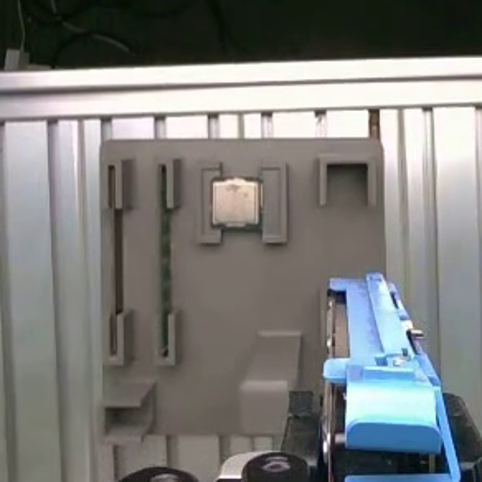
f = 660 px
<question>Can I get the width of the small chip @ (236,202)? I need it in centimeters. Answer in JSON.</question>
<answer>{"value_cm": 3.4}</answer>
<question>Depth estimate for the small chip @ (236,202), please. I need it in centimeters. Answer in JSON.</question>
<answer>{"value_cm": 46.6}</answer>
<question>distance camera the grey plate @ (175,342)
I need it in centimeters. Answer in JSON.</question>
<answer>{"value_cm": 46.0}</answer>
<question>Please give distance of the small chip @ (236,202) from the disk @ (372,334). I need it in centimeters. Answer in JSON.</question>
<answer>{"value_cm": 30.5}</answer>
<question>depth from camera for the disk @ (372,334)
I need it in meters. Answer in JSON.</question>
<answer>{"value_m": 0.173}</answer>
